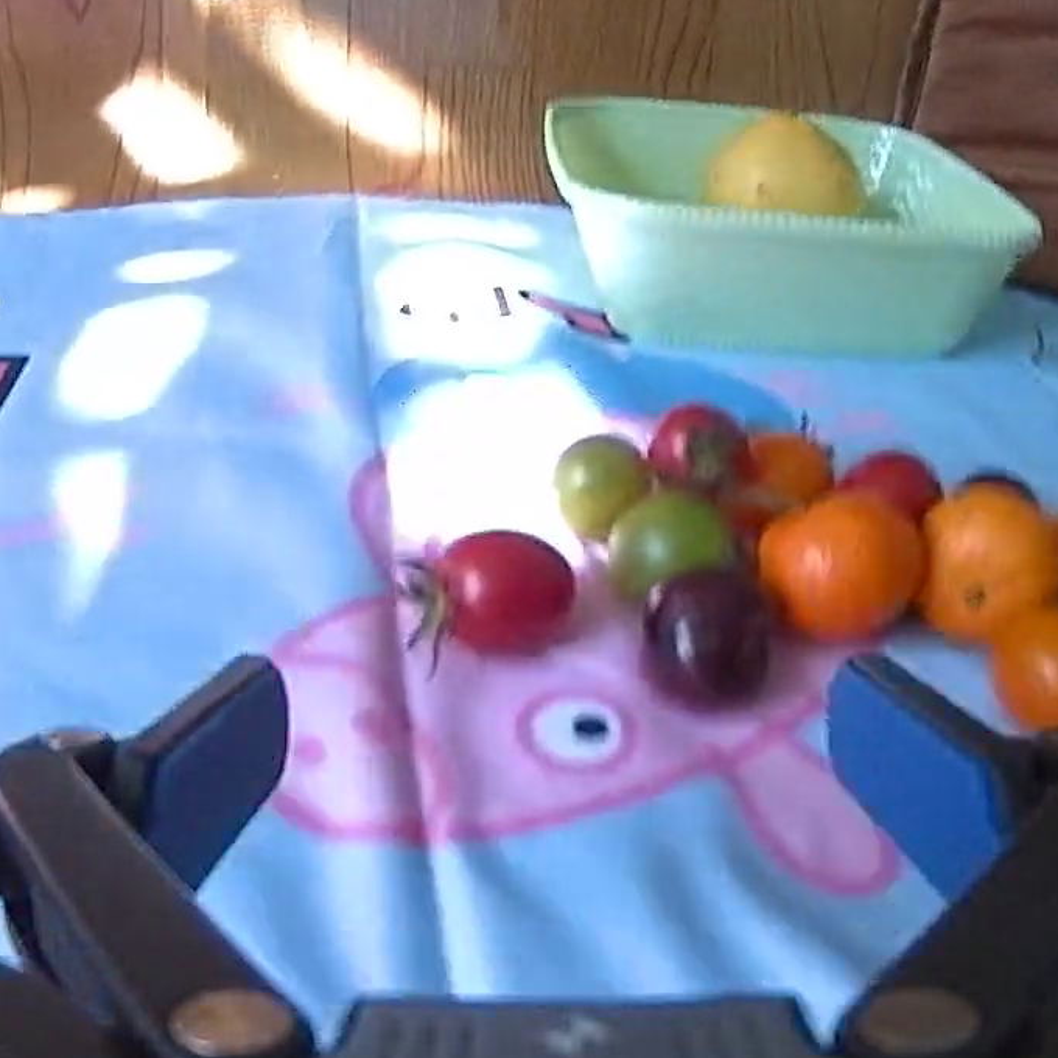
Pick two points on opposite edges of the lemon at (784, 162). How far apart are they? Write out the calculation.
Actual size: about 5.5 cm
Endpoints: (715, 156), (855, 169)
Size in the image = sqrt((855 - 715)^2 + (169 - 156)^2) = 141 px
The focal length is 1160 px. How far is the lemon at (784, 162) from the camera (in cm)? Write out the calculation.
Depth = focal length * actual size / size in the image = 1160 * 5.5 / 141 = 45.2 cm
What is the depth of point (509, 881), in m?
0.195
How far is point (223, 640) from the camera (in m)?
0.241
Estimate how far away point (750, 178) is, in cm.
43.8
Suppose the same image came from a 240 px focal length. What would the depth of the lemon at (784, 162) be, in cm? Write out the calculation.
Depth = focal length * actual size / size in the image = 240 * 5.5 / 141 = 9.4 cm
